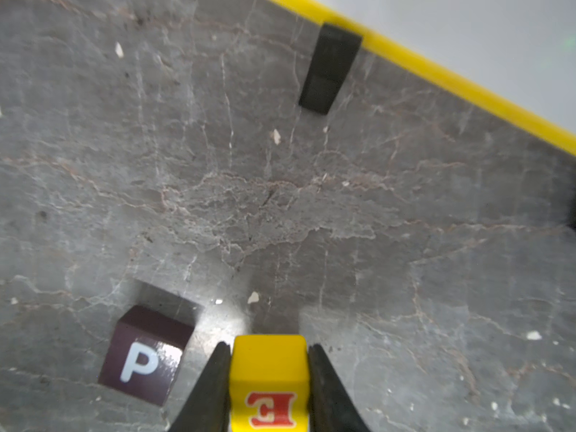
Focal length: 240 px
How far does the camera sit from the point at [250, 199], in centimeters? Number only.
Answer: 10.7
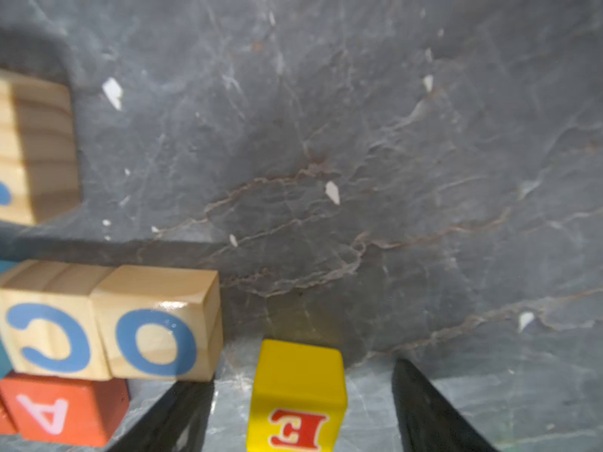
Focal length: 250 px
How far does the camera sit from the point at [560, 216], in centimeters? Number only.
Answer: 7.1
